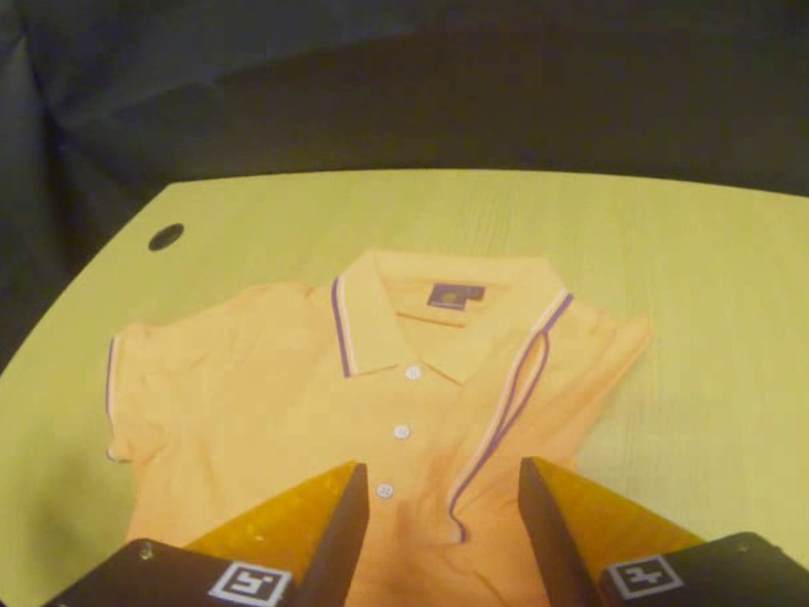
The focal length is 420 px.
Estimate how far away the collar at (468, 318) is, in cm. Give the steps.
Real span ≈ 15.6 cm
Edges: (335, 312), (544, 322)
Apparent span = sqrt((544 - 335)^2 + (322 - 312)^2) = 209 px
Distance from the camera = focal length * real span / apparent span = 420 * 15.6 / 209 = 31.3 cm
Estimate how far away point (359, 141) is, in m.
0.483
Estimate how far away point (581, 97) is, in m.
0.372
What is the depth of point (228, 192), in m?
0.539
